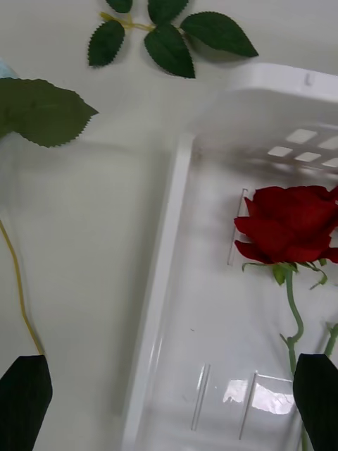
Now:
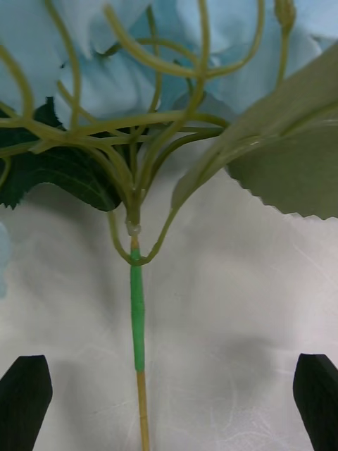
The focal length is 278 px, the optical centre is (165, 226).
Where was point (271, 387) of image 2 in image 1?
[61, 221]
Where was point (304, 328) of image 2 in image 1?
[67, 193]
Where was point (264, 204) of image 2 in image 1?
[39, 146]
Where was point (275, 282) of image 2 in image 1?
[51, 177]
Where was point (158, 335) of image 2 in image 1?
[11, 210]
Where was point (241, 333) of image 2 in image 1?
[43, 201]
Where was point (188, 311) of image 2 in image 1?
[20, 197]
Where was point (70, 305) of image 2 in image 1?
out of view
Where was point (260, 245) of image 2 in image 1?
[42, 163]
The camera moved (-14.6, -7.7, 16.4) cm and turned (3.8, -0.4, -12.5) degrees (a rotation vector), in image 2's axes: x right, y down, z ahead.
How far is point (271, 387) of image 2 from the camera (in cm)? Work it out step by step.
Same point in image 1: (61, 221)
Lens distortion: small
Corrected for the turn = (61, 221) rotated by (-3.8, 0.4, 12.5) degrees = (65, 217)
Disparity in x = 65 - 271 = -206 px
Pixels from centre = 65 - 165 = -100 px
Depth = (focal length * move right - pixels from centre * move ahead) / disparity = (278 * (-14.6) - (-100) * 16.4) / (-206) = (-4058.8 - (-1640)) / (-206) = -2418.8 / (-206) = 11.7 cm
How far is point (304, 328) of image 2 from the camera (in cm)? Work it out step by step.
Same point in image 1: (67, 193)
Lens distortion: small
Corrected for the turn = (67, 193) rotated by (-3.8, 0.4, 12.5) degrees = (77, 192)
Disparity in x = 77 - 304 = -227 px
Pixels from centre = 77 - 165 = -88 px
Depth = (focal length * move right - pixels from centre * move ahead) / disparity = (278 * (-14.6) - (-88) * 16.4) / (-227) = (-4058.8 - (-1443.2)) / (-227) = -2615.6 / (-227) = 11.5 cm
